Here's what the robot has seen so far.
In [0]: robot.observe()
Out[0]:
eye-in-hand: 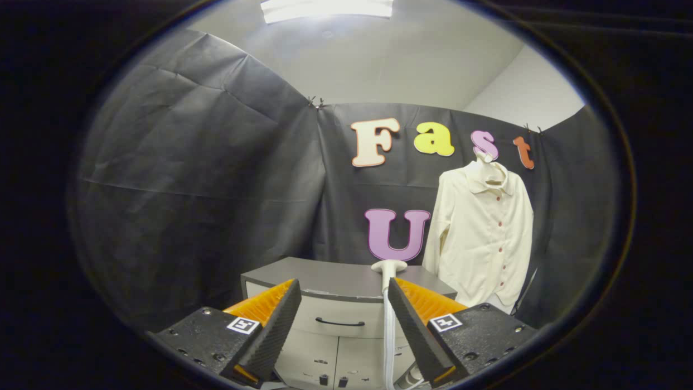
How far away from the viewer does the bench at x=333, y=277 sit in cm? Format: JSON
{"estimate_cm": 45.5}
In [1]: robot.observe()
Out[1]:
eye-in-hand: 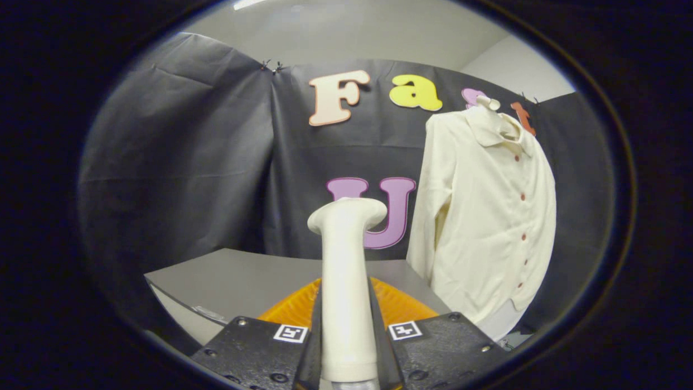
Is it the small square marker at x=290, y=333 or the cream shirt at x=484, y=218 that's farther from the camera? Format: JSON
{"estimate": "cream shirt"}
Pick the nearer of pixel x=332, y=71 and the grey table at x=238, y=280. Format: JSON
{"estimate": "grey table at x=238, y=280"}
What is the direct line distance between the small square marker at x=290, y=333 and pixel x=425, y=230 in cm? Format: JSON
{"estimate_cm": 29.3}
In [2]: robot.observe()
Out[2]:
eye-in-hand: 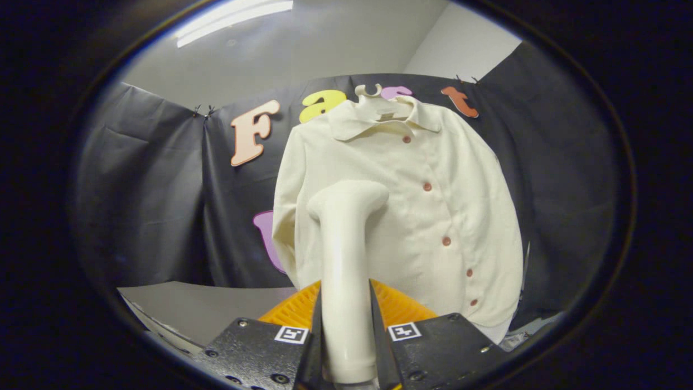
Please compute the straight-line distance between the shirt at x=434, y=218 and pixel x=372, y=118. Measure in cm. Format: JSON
{"estimate_cm": 23.6}
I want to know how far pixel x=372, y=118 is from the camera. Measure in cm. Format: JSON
{"estimate_cm": 32.0}
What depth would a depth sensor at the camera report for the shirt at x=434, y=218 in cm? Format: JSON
{"estimate_cm": 25.3}
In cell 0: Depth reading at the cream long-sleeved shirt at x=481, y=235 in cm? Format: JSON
{"estimate_cm": 44.6}
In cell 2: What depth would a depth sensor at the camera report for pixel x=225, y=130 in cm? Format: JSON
{"estimate_cm": 71.4}
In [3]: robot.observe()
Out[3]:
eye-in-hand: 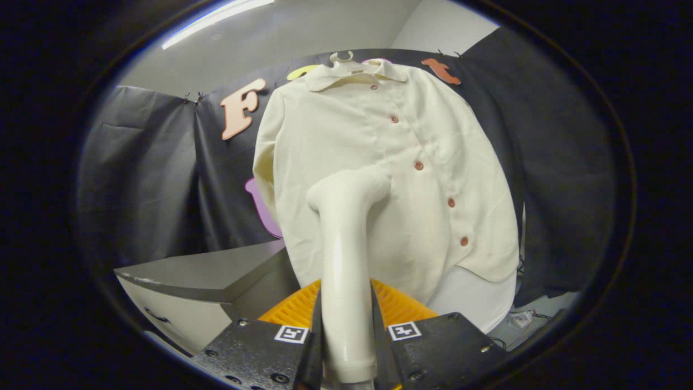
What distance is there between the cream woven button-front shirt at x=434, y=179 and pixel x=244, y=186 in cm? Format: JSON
{"estimate_cm": 66.7}
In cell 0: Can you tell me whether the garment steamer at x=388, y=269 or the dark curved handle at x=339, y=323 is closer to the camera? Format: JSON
{"estimate": "dark curved handle"}
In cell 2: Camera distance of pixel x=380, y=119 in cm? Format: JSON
{"estimate_cm": 32.2}
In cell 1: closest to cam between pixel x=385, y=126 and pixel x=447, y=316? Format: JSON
{"estimate": "pixel x=447, y=316"}
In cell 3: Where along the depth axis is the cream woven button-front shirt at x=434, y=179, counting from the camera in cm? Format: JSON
{"estimate_cm": 26.1}
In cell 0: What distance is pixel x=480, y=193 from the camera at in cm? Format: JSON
{"estimate_cm": 48.6}
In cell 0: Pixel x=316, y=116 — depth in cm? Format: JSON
{"estimate_cm": 100.7}
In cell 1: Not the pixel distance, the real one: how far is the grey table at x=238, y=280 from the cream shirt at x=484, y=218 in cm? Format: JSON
{"estimate_cm": 46.9}
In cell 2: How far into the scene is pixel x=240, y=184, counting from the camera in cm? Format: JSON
{"estimate_cm": 64.7}
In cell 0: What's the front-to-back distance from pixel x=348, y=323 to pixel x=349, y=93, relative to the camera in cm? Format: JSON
{"estimate_cm": 191.7}
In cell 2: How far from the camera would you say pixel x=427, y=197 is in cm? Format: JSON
{"estimate_cm": 26.6}
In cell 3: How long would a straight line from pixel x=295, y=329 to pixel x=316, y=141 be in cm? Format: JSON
{"estimate_cm": 27.5}
